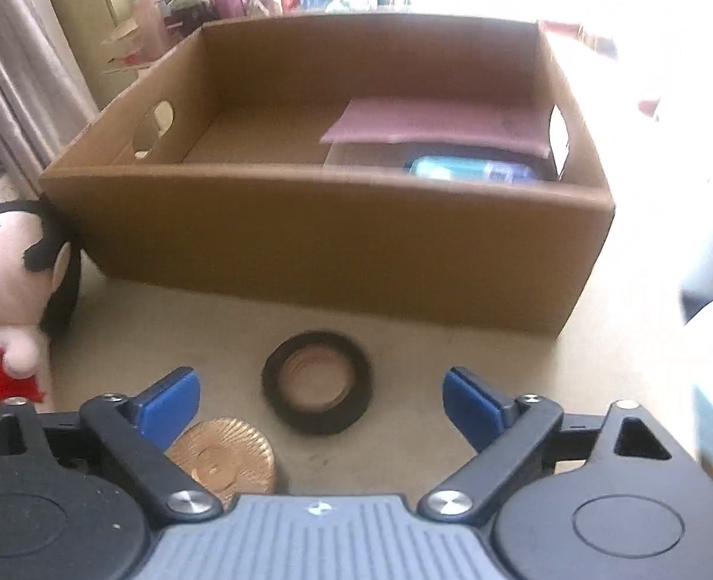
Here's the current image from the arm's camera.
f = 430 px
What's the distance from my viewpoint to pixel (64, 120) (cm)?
Looks like 100.5 centimeters.
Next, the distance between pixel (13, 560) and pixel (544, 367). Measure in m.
They're about 0.304 meters apart.
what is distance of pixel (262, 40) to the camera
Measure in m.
Maybe 0.435 meters.
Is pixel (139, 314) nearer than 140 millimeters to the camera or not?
No.
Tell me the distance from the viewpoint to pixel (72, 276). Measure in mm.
Approximately 302 millimeters.
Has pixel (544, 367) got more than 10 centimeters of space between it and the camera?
Yes.
